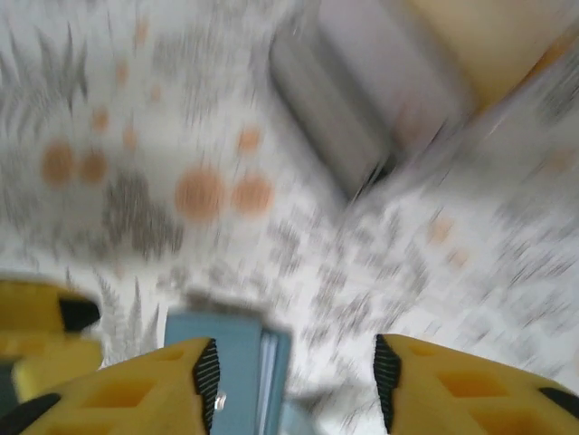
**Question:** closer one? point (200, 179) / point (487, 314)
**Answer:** Point (487, 314)

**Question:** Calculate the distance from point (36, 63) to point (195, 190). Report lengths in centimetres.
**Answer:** 21.1 cm

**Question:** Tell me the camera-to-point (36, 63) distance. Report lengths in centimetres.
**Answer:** 31.7 cm

